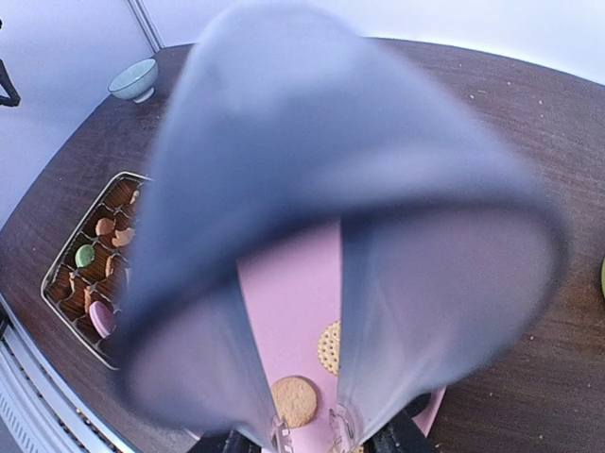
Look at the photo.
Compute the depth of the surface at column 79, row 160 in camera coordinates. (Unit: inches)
It's roughly 19.7 inches from the lens.
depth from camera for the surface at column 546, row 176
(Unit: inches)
It's roughly 11.6 inches from the lens.
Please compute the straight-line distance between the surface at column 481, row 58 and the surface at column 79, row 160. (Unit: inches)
Approximately 29.7 inches.
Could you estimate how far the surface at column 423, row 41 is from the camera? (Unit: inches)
It's 19.3 inches away.
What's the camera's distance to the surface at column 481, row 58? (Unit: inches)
Roughly 17.3 inches from the viewpoint.
